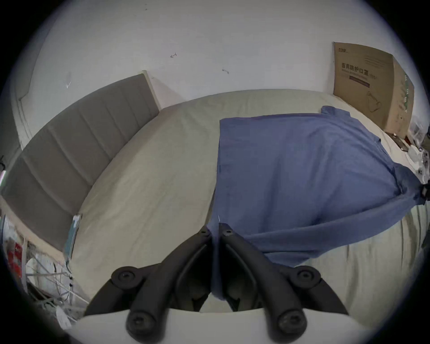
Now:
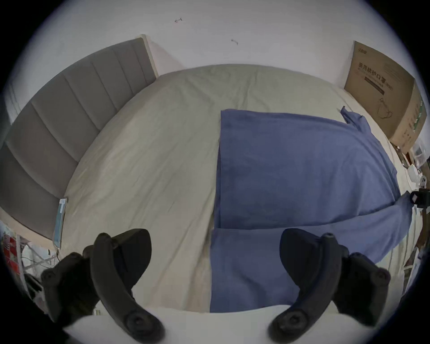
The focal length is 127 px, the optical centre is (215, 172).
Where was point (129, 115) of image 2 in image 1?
[137, 146]
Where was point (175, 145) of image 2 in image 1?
[177, 170]
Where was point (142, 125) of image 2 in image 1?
[149, 154]
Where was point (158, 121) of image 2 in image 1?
[163, 150]
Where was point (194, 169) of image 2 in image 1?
[193, 187]
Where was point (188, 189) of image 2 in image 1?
[188, 204]
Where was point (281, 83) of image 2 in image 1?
[270, 104]
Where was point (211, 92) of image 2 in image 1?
[207, 122]
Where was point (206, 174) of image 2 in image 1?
[203, 191]
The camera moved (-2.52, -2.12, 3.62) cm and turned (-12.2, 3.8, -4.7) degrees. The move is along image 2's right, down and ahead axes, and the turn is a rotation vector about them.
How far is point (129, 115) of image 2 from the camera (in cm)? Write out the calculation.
Match in image 1: (137, 146)
Lens distortion: too large to triangulate
Estimated depth: about 37.7 cm
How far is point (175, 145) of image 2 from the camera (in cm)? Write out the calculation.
Match in image 1: (177, 170)
Lens distortion: small
With the camera's turn undone = (177, 170) rotated by (12.2, -3.8, 4.7) degrees = (168, 138)
Shift in x = 168 - 175 = -7 px, too small to triangulate
Estimated depth: about 24.5 cm
